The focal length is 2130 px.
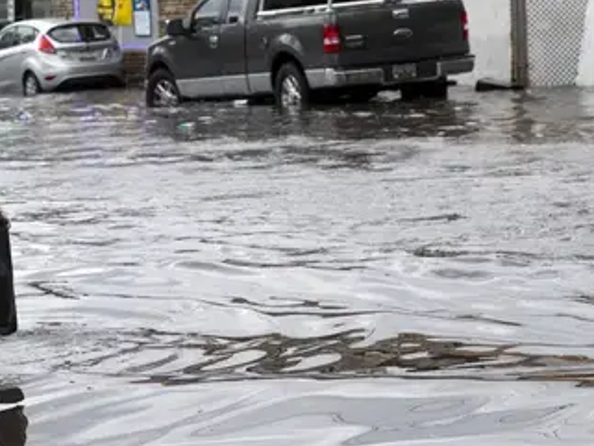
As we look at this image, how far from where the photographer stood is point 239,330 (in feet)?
30.8

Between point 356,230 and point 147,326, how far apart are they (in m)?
3.39

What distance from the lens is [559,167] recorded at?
16.2 metres

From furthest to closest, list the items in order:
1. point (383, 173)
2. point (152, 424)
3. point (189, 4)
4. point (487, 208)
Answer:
1. point (189, 4)
2. point (383, 173)
3. point (487, 208)
4. point (152, 424)

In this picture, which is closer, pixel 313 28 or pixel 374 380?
pixel 374 380

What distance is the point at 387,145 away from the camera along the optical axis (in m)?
19.5

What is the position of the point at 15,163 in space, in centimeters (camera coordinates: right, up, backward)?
(-261, 55, -1977)

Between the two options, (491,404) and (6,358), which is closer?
(491,404)

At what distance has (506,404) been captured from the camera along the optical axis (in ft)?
23.5

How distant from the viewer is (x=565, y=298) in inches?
381

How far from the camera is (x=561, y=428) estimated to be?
670cm

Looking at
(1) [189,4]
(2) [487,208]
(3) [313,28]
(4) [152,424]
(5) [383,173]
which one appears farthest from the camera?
(1) [189,4]

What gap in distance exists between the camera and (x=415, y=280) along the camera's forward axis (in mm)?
10513

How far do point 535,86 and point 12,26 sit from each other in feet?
42.6

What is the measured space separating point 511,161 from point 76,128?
32.1 feet

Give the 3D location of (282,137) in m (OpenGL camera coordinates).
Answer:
(-0.15, 0.86, -21.48)

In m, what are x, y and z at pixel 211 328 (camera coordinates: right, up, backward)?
(-0.38, -0.47, -9.47)

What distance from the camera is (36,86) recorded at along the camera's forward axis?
38884 mm

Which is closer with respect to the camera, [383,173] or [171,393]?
[171,393]

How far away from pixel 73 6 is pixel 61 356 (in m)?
38.3

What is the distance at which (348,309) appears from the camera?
971 cm

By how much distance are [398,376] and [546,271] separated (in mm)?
2879

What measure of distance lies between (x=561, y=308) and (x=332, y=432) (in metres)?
2.81
